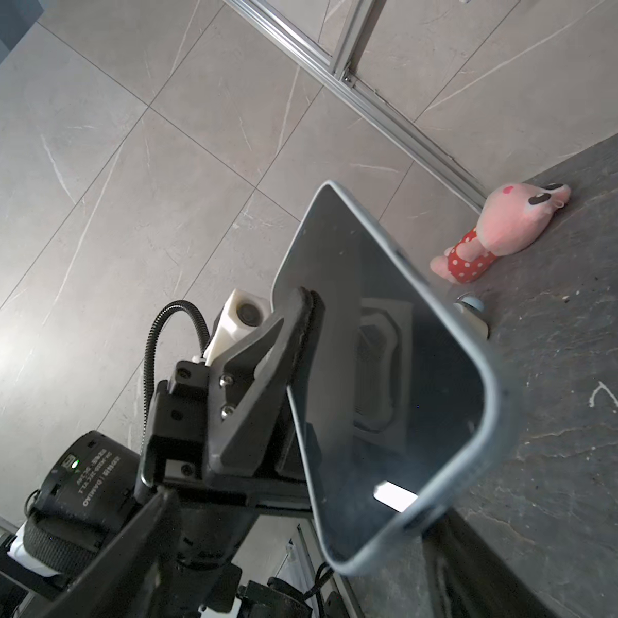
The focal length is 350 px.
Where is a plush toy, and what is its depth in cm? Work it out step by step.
Pixel: (518, 209)
Opposite edges: (482, 212), (522, 248)
Size in pixels = sqrt((522 - 482)^2 + (248 - 212)^2) = 54 px
Real size: about 7.8 cm
Depth = focal length * real size / size in pixels = 350 * 7.8 / 54 = 50.6 cm
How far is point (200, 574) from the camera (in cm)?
19.1
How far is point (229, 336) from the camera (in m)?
0.240
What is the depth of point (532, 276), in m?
0.487
